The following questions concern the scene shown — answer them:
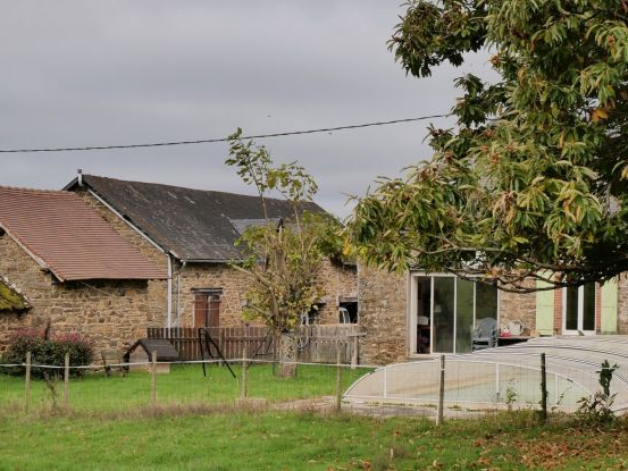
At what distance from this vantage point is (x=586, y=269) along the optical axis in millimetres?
13113

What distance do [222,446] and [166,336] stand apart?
17996 mm

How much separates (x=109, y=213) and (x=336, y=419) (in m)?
22.8

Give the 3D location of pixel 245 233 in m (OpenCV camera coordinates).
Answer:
(-1.73, -0.06, 27.95)

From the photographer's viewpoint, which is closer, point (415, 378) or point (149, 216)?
point (415, 378)

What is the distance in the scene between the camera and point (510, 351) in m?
21.4

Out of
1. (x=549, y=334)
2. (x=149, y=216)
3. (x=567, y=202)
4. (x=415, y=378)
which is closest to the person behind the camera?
(x=567, y=202)

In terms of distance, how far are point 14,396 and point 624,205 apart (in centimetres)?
1501

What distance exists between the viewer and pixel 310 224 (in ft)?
93.0

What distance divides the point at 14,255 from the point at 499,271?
753 inches

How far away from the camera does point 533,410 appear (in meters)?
17.4

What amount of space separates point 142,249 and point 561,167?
89.4ft

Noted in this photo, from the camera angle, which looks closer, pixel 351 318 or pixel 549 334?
pixel 549 334

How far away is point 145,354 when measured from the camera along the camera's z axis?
30.3 m

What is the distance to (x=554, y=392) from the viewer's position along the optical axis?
1825 centimetres

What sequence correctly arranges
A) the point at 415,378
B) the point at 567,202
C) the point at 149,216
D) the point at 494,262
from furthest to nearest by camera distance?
the point at 149,216 > the point at 415,378 > the point at 494,262 > the point at 567,202

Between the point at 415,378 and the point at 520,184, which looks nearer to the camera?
the point at 520,184

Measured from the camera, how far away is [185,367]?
102 feet

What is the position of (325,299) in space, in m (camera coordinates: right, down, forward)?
(0.43, 2.43, 42.15)

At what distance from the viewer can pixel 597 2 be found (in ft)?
36.7

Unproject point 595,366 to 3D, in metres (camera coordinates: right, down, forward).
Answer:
(4.86, 2.26, 19.18)

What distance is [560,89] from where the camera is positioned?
448 inches

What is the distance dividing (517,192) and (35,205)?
2404 centimetres
